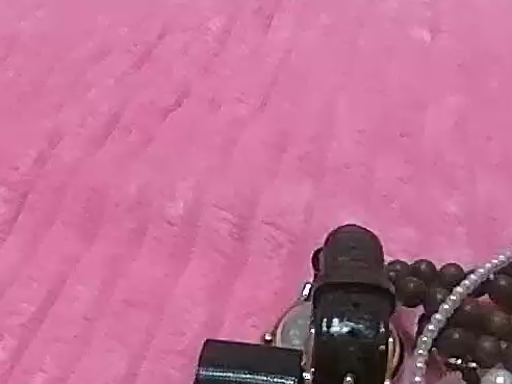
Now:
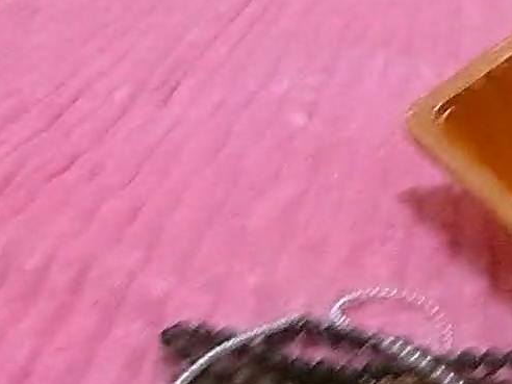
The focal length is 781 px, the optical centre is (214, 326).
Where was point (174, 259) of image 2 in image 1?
[350, 189]
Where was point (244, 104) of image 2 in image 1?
[359, 24]
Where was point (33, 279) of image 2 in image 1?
[182, 228]
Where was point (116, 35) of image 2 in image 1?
out of view
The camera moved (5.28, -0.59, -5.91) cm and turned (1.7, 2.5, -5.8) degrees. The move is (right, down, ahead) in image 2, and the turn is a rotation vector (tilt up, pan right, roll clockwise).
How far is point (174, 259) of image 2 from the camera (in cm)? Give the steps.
Match in image 1: (350, 189)
Lens distortion: small
With the camera's turn undone = (350, 189) rotated by (-1.7, -2.5, 5.8) degrees = (326, 226)
Parallax in x = 326 - 174 = 152 px
Pixels from centre = 326 - 214 = 112 px
Depth = (focal length * move right - pixels from centre * move ahead) / parallax = (781 * 5.28 - 112 * (-5.91)) / 152 = (4123.68 - (-661.92)) / 152 = 4785.6 / 152 = 31.5 cm
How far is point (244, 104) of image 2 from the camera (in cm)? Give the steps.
Match in image 1: (359, 24)
Lens distortion: too large to triangulate
Depth by eye ≈ 42.0 cm
